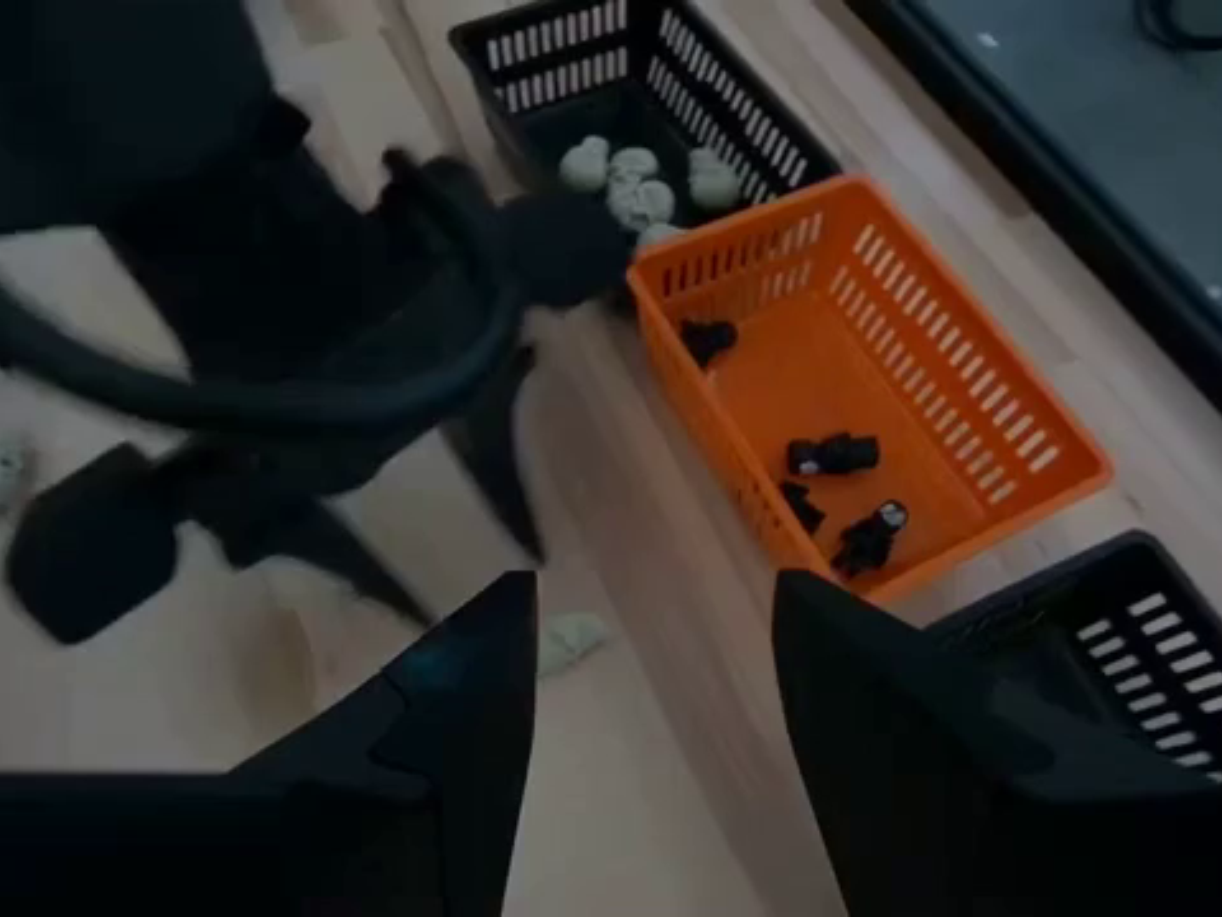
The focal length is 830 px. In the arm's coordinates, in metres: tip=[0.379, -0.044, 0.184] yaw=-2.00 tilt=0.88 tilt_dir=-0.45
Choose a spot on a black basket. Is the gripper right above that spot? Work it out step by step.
Black basket: at (1106, 632)
Where the gripper would land: (591, 804)
Error right in the image ≈ 0.180 m
Error up in the image ≈ 0.053 m
Image right, in the arm's axes = (cos(yaw), sin(yaw)) = (cos(-2.00), sin(-2.00)) = (-0.416, -0.909)
Image up, in the arm's axes = (-sin(yaw), cos(yaw)) = (0.909, -0.416)
Move = error right × image right + error up × image up = 0.180 × (-0.416, -0.909) + 0.053 × (0.909, -0.416) = (-0.027, -0.186) m
New position = tip + move = (0.379, -0.044) + (-0.027, -0.186) = (0.352, -0.230) m
Distance to move = √((-0.027)² + (-0.186)²) = 0.188 m
Lined up (within 0.02 m)? 0.188 ≥ 0.02, so no
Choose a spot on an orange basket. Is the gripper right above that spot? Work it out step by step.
Orange basket: at (874, 355)
Where the gripper would land: (591, 804)
Error right in the image ≈ 0.124 m
Error up in the image ≈ 0.179 m
Image right, in the arm's axes = (cos(yaw), sin(yaw)) = (cos(-2.00), sin(-2.00)) = (-0.416, -0.909)
Image up, in the arm's axes = (-sin(yaw), cos(yaw)) = (0.909, -0.416)
Move = error right × image right + error up × image up = 0.124 × (-0.416, -0.909) + 0.179 × (0.909, -0.416) = (0.111, -0.187) m
New position = tip + move = (0.379, -0.044) + (0.111, -0.187) = (0.490, -0.231) m
Distance to move = √(0.111² + (-0.187)²) = 0.217 m
Lined up (within 0.02 m)? 0.217 ≥ 0.02, so no
